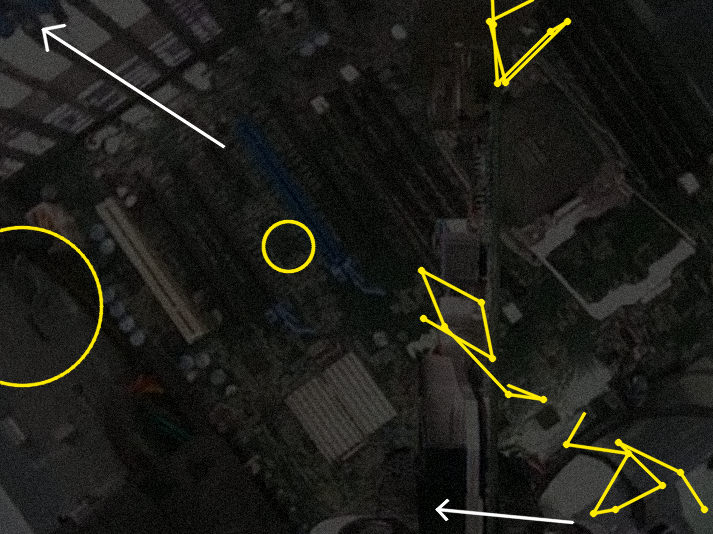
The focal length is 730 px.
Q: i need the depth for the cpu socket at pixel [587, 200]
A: 37.3cm
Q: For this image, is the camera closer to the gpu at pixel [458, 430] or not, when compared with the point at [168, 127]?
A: yes
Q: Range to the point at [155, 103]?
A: 39.3cm
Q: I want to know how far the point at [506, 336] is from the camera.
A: 38.1cm
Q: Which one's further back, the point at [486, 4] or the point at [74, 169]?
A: the point at [74, 169]
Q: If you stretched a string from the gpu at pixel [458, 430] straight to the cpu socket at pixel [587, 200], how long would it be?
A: 26.4cm
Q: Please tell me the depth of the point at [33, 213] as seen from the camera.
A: 37.3cm
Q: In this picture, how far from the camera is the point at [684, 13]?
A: 33.7cm
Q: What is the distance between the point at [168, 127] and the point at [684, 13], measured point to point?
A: 27.0cm
